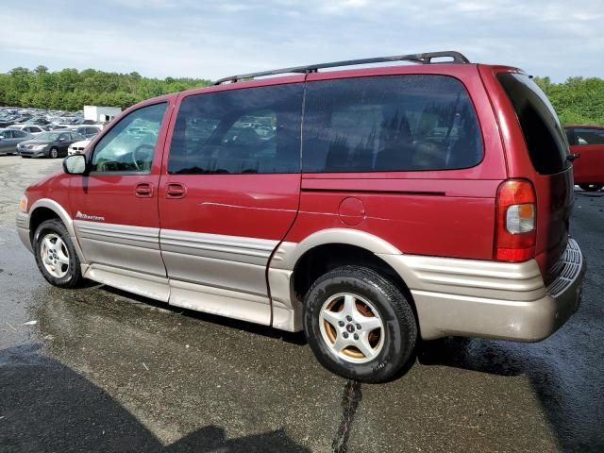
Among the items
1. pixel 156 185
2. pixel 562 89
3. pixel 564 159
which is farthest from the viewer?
pixel 562 89

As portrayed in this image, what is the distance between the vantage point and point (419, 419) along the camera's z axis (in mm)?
2807

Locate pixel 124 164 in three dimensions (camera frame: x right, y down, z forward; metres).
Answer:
(-1.48, -0.52, 4.30)

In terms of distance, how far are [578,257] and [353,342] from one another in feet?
5.48

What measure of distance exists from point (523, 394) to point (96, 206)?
356 centimetres

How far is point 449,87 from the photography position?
9.40 ft

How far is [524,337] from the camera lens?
2.70 m

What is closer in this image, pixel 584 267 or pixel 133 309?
pixel 584 267

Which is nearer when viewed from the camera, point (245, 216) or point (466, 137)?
point (466, 137)

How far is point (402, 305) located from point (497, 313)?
0.52 meters

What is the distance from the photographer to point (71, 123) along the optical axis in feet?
187

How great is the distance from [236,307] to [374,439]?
1.43 meters

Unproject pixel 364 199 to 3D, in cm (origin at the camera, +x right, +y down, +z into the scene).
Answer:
(36, -16, 300)

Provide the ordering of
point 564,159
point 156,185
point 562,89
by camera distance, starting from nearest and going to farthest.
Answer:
point 564,159 → point 156,185 → point 562,89

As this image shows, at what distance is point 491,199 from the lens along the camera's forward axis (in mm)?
2646

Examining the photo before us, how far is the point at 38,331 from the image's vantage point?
13.0 ft

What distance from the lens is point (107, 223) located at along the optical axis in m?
4.36

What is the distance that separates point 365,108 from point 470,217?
928mm

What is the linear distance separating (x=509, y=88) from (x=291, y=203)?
4.67 ft

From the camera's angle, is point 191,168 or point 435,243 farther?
point 191,168

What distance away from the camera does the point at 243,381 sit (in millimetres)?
3207

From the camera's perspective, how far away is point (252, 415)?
2.82 m

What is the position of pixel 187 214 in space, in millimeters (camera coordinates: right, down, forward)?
(-836, -86, 3764)
